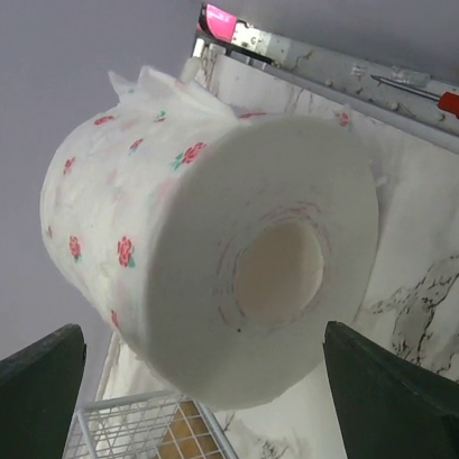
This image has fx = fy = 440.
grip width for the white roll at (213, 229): 3.4 in
